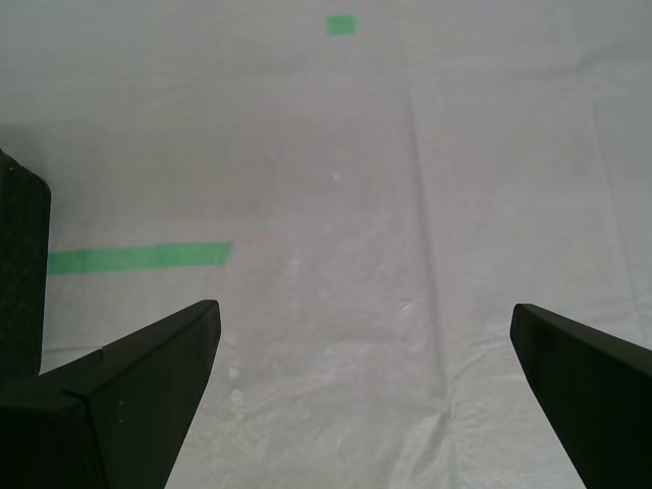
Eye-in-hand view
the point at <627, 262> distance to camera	32.9 cm
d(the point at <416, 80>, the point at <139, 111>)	24.9 cm
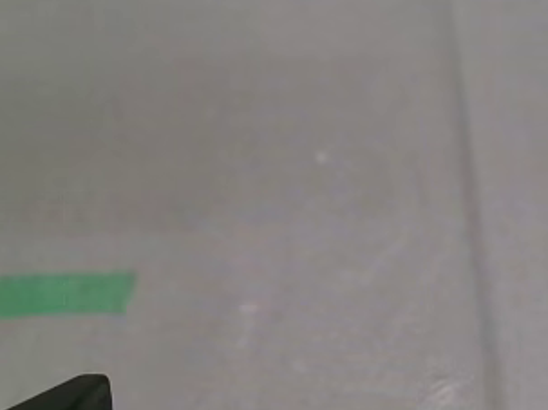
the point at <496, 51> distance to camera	35.6 cm
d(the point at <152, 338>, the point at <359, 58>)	17.0 cm
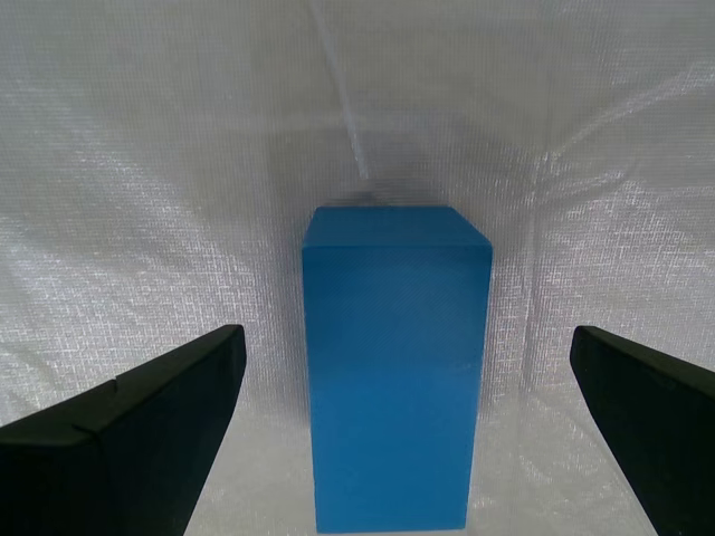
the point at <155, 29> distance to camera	10.5 cm
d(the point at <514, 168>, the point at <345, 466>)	9.1 cm
